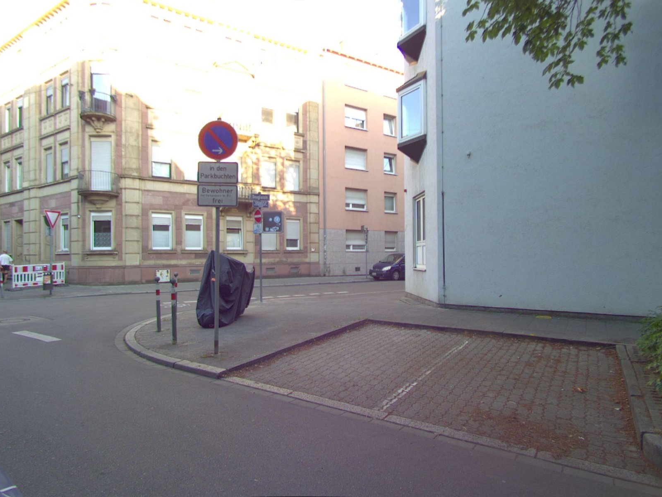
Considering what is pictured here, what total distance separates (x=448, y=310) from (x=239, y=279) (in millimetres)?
4912

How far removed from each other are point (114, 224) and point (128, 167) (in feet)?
9.08

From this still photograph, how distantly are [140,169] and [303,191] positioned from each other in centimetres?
969

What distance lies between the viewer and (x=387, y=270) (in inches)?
971

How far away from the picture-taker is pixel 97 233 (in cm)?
2242

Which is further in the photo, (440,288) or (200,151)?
(440,288)

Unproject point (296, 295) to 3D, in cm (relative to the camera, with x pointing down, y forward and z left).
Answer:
(182, 1651, 142)

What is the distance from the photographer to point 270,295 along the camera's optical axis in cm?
1623

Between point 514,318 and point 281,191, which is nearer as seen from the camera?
point 514,318

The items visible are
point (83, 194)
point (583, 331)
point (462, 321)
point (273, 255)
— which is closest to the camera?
point (583, 331)

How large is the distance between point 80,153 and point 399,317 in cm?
1797

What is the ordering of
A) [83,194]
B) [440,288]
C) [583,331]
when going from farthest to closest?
[83,194] > [440,288] > [583,331]

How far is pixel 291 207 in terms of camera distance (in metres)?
25.0

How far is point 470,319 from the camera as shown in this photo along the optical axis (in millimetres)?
8710

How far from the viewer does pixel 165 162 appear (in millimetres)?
20701

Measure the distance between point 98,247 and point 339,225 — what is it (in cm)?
1451

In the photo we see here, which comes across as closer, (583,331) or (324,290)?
(583,331)

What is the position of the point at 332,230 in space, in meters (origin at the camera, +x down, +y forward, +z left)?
(-1.14, 26.71, -0.05)

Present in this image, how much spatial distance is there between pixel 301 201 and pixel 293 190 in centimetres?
76

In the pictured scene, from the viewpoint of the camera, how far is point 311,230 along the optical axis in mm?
25655

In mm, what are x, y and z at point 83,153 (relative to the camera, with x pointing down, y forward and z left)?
(-4475, 19063, 11908)

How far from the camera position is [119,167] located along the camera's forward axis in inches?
757

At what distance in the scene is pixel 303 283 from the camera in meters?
22.8
